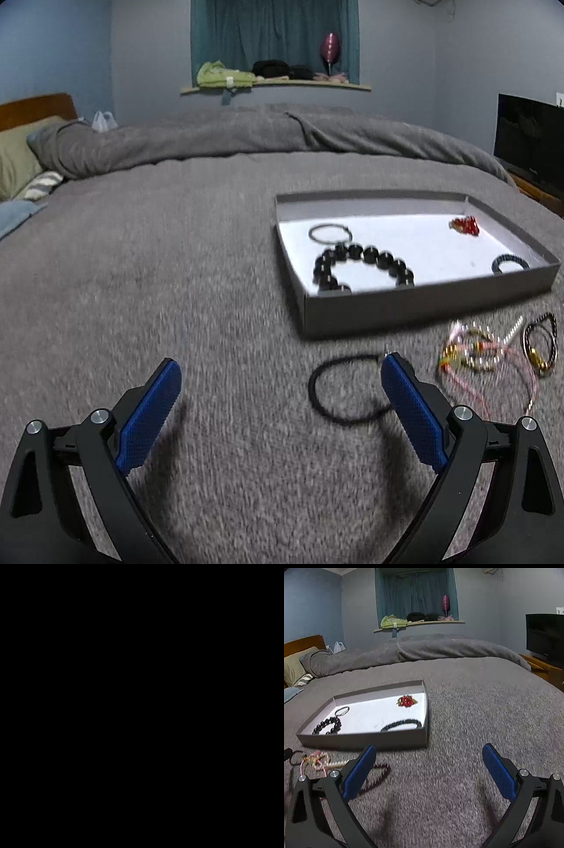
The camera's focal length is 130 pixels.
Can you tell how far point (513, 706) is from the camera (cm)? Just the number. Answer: 22.9
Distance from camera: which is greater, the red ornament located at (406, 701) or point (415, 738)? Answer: red ornament located at (406, 701)
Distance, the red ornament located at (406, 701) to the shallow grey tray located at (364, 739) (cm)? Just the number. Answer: 13.8
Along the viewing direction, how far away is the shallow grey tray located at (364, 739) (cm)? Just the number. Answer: 17.5
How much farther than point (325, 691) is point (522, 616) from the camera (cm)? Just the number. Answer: 55.7
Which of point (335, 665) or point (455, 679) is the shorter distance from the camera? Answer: point (455, 679)
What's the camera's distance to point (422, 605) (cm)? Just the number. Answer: 219.4
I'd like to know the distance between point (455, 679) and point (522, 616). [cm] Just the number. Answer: 182.2
